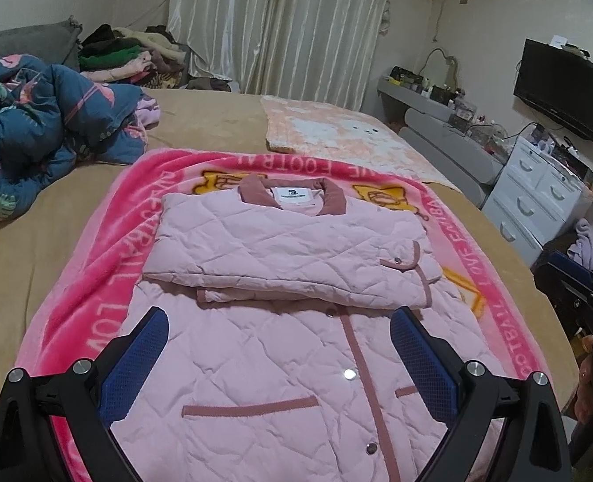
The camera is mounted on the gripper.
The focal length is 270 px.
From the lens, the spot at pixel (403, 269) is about 420 mm away.
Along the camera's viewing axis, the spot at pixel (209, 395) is 244 mm out.
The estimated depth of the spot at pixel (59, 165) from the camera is 516 mm.
